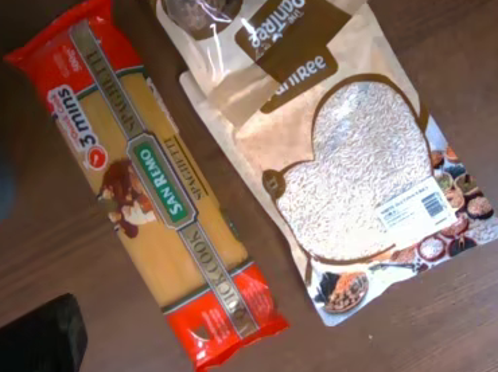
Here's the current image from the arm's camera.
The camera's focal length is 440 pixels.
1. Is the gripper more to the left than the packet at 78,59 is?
No.
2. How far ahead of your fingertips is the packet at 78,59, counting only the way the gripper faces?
271 mm.
